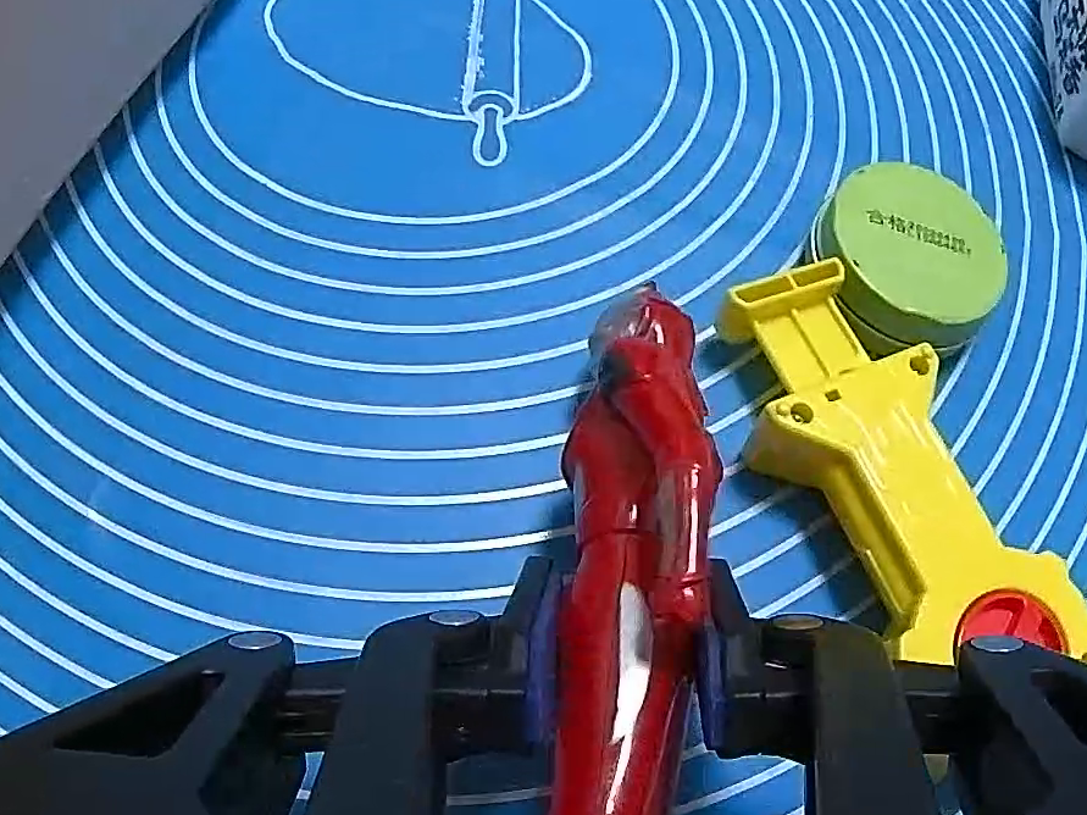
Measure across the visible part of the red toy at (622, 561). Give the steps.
Physical size: about 1.8 cm
Endpoints: (577, 560), (706, 565)
Size in pixels = sqrt((706 - 577)^2 + (565 - 560)^2) = 129 px
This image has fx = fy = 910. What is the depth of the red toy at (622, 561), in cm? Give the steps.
Distance from the camera = focal length * physical size / size in pixels = 910 * 1.8 / 129 = 12.7 cm
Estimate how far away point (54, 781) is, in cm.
5.8
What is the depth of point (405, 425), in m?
0.185
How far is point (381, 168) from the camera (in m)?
0.214
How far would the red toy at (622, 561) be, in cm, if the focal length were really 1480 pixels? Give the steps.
Distance from the camera = focal length * physical size / size in pixels = 1480 * 1.8 / 129 = 20.7 cm
